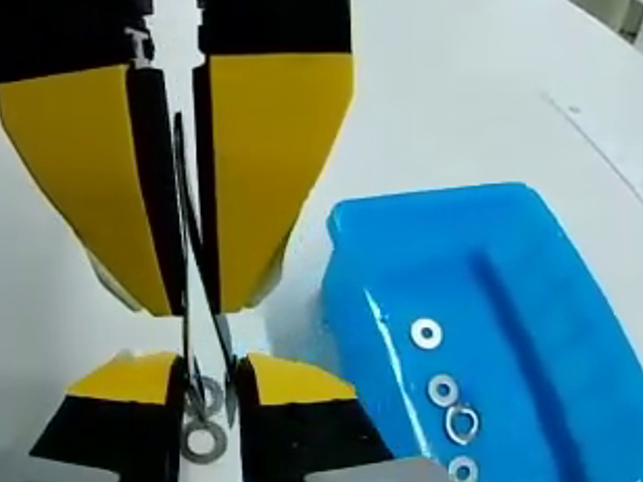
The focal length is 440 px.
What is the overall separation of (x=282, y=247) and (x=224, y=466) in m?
0.122

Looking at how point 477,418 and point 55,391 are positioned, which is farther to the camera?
point 477,418

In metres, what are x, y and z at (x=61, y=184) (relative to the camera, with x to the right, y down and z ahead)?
(-0.039, -0.008, 0.058)

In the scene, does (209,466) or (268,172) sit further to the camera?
(209,466)

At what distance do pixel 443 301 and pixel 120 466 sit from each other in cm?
18.8

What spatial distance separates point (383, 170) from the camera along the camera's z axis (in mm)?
290

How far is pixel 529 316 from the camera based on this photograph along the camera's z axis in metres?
0.219

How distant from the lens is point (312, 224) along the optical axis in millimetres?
245

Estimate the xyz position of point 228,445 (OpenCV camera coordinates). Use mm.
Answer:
(-32, 83, 160)

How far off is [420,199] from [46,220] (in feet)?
0.628

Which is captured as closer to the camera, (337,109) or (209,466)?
(337,109)

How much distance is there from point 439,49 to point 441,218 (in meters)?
0.321

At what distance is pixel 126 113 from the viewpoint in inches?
2.16

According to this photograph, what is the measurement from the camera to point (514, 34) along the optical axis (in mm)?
553

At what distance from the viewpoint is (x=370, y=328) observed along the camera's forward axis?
0.159 m

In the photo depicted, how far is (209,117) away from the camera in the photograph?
5.9 centimetres

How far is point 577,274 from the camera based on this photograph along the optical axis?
19.0cm
